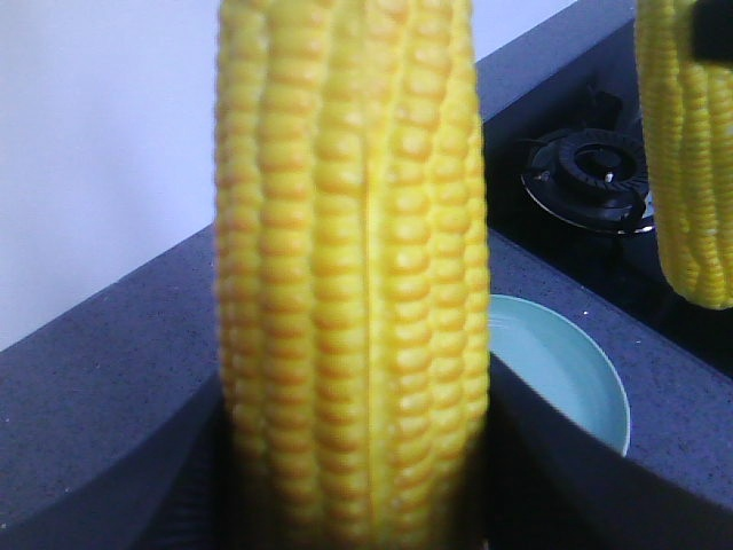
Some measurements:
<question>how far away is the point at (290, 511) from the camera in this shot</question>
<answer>6.6 cm</answer>
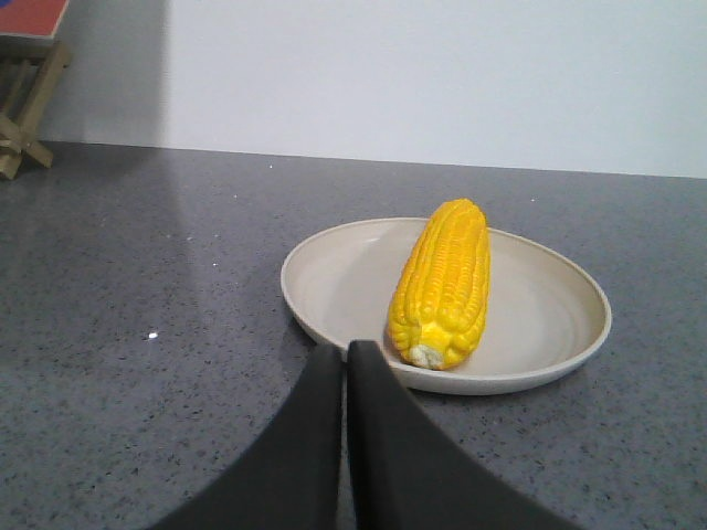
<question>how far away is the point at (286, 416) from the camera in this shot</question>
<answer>8.6 cm</answer>
